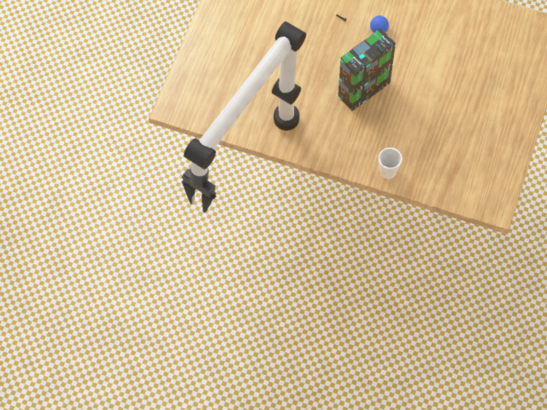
(1) Measure the straight-line distance from the cup at (389, 162) to the ball at (379, 23). Measure in cm.
Solution: About 44 centimeters
(2) What's the distance between the point at (213, 196) and the box at (366, 69)? Measure in cm.
Solution: About 58 centimeters
(3) At what distance from the camera does the point at (435, 395) appear? Measure in cm.
Solution: About 460 centimeters
(4) For this image, is the camera closer to the ball at (379, 23) or not, when compared with the point at (22, 33)? Answer yes or no.
Solution: Yes
(5) please estimate depth for the box at (366, 69)
Measure in cm.
Solution: About 382 centimeters
(6) Which sits further from the lens, the point at (190, 155) or the point at (238, 19)?
Solution: The point at (238, 19)
(7) Estimate the distance between the camera and the cup at (389, 162). Measure in cm.
Solution: About 391 centimeters
(8) dist the point at (190, 155) to the point at (238, 19)? Measure in cm.
Solution: About 79 centimeters
